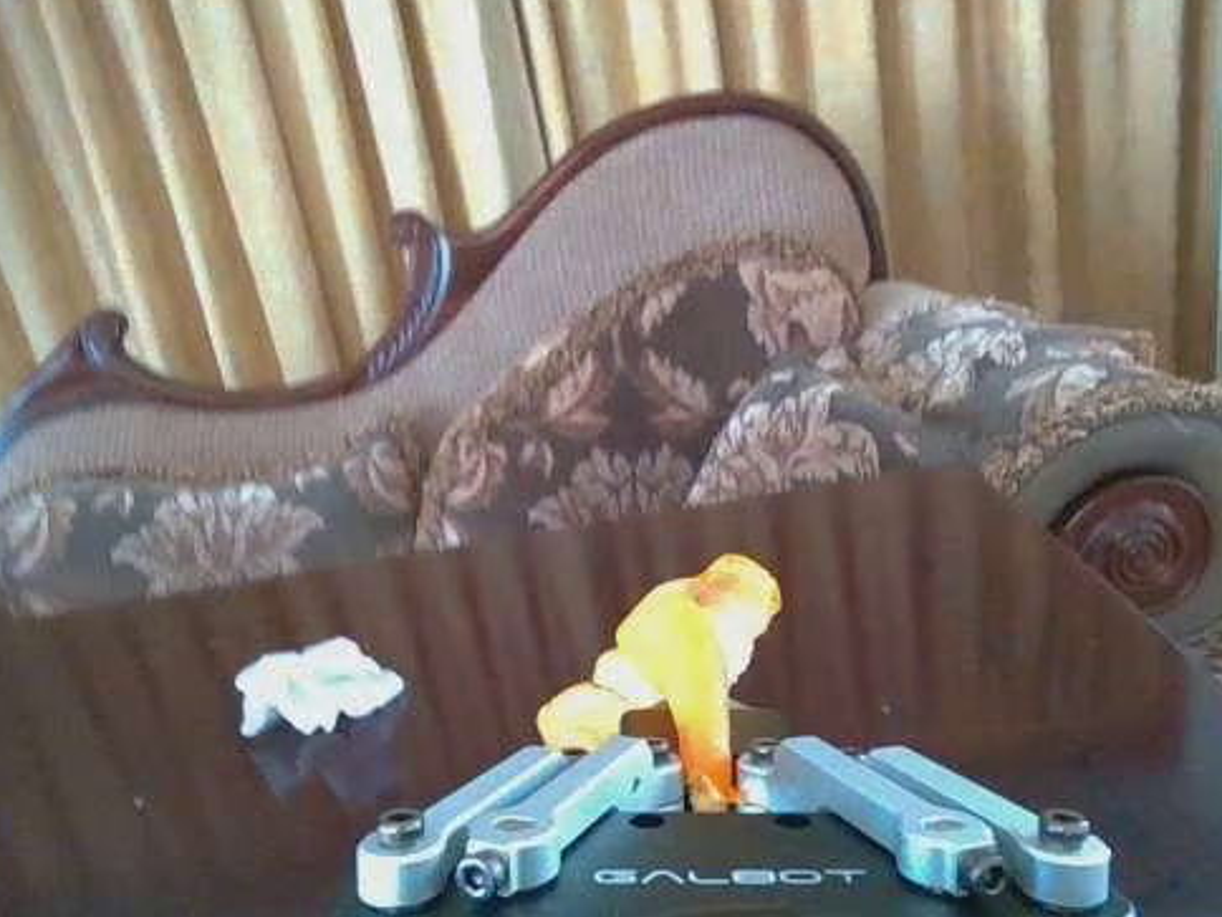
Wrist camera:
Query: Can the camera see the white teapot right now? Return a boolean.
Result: false
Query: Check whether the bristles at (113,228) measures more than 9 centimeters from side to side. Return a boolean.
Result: not in the image
